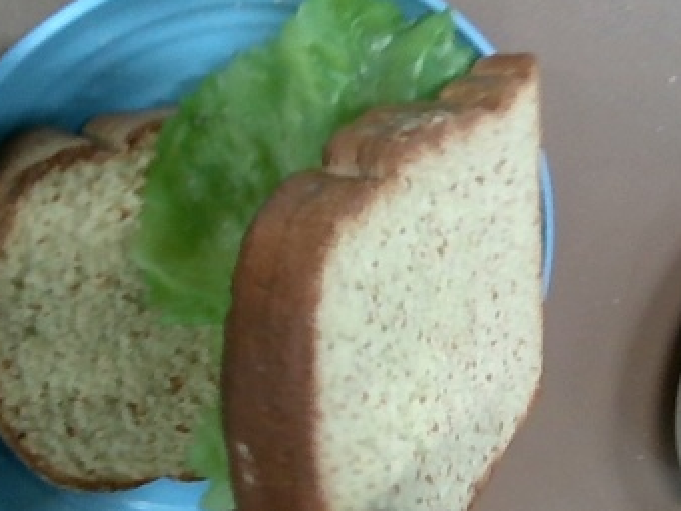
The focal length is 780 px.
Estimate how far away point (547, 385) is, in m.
0.339
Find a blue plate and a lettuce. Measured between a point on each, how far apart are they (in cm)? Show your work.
Blue plate: pixel (135, 43), depth ≈ 19.2 cm
Lettuce: pixel (259, 121), depth ≈ 19.8 cm
Difference in the image plane ≈ 3.5 cm
Depth difference = 19.8 - 19.2 = 0.6 cm
Distance = sqrt(difference in the image plane^2 + depth difference^2) = sqrt(3.5^2 + 0.6^2) = 3.6 cm
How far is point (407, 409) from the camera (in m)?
0.144
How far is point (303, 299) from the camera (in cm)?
11.8
